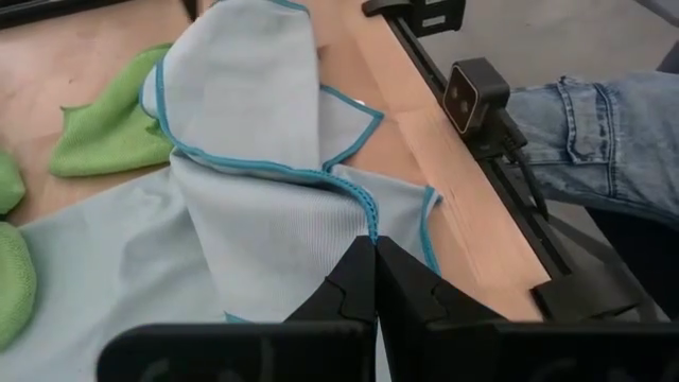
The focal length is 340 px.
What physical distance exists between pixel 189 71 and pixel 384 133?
0.17 meters

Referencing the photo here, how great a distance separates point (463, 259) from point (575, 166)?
0.37 meters

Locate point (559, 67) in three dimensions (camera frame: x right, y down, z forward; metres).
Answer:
(1.005, -0.589, 1.570)

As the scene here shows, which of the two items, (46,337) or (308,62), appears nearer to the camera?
(46,337)

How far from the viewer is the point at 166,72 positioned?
279 millimetres

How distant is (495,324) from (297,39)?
0.35 meters

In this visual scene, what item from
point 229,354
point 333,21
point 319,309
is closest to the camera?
point 229,354

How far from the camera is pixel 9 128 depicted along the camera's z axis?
1.219 ft

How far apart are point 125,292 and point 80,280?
49mm

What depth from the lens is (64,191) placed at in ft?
1.00

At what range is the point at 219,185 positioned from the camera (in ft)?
0.79

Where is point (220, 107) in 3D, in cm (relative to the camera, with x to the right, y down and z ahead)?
(-10.4, -7.4, 29.1)

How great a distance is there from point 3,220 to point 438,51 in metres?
1.80

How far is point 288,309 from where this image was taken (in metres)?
0.22

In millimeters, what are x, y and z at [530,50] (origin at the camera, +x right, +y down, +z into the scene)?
(924, -707, 1664)

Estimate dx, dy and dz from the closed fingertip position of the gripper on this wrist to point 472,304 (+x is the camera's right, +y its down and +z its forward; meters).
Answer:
(0.014, 0.001, -0.046)

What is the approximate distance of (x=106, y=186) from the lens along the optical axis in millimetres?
305

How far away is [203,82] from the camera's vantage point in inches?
11.53

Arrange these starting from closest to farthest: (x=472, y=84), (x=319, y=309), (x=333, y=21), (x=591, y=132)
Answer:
(x=319, y=309), (x=472, y=84), (x=333, y=21), (x=591, y=132)

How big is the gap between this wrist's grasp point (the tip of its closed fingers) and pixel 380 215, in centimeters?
13.2

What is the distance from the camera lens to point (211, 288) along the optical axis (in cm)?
22.7

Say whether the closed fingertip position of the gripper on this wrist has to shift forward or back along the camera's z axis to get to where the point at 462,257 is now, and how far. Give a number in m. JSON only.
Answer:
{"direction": "forward", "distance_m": 0.120}

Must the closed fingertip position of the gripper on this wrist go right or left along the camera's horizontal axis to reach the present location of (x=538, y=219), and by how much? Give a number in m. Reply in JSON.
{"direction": "right", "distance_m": 0.127}

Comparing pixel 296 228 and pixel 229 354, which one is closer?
pixel 229 354

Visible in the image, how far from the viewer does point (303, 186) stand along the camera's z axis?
0.24 metres

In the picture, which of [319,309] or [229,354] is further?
[319,309]

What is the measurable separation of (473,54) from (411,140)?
1.65 m
